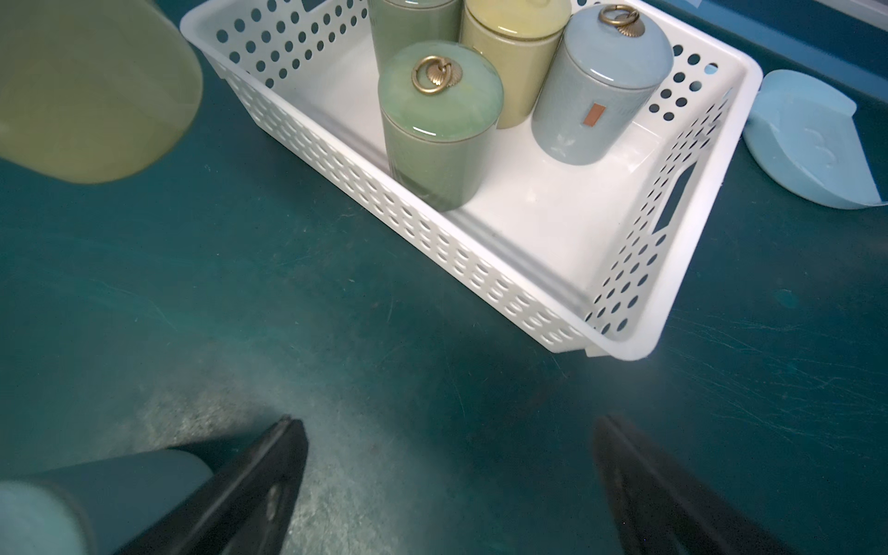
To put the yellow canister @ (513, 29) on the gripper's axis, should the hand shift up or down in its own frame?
up
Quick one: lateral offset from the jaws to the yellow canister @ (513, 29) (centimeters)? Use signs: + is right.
4.8
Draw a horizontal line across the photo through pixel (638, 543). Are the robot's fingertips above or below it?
above
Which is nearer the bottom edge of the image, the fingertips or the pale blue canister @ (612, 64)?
the fingertips
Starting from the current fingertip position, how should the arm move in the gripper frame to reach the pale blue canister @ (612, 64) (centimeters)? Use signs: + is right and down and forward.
11.5, -10.8, 19.1
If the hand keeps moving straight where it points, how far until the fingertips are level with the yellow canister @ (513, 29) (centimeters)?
20.8
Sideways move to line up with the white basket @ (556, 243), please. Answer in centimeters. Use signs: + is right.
9.5
